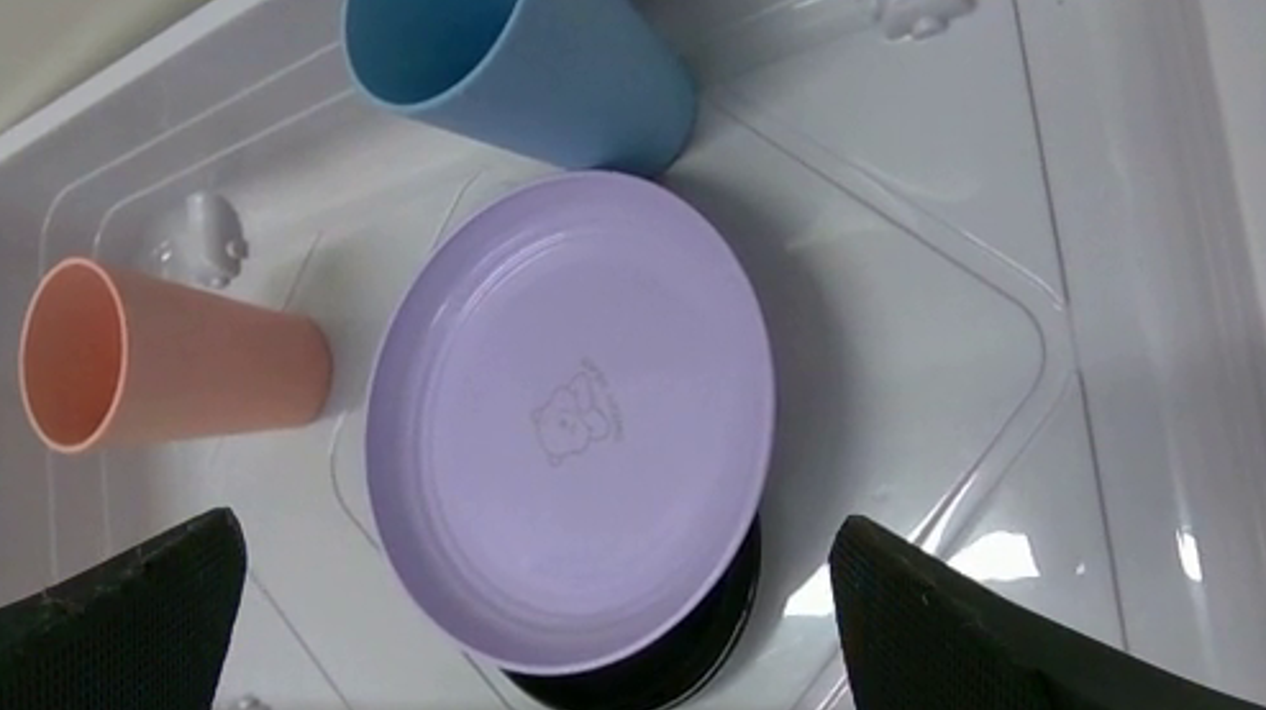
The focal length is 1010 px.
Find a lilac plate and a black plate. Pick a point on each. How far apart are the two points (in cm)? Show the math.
Lilac plate: pixel (572, 413), depth ~ 43.0 cm
Black plate: pixel (667, 657), depth ~ 39.0 cm
Difference in the image plane ~ 10.1 cm
Depth difference = 43.0 - 39.0 = 4.0 cm
Distance = sqrt(difference in the image plane**2 + depth difference**2) = sqrt(10.1**2 + 4.0**2) = 10.9 cm
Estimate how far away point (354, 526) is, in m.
0.518
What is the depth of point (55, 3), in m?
0.446
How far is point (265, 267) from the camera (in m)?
0.570
